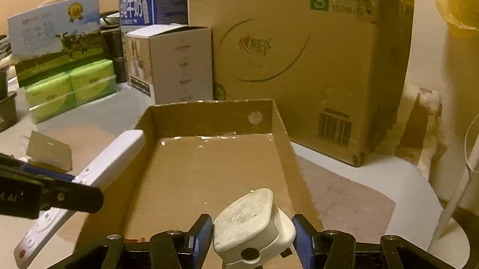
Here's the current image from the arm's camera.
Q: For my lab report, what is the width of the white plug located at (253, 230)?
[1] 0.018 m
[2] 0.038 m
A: 2
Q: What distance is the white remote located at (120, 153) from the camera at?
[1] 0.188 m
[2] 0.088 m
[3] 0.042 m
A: 1
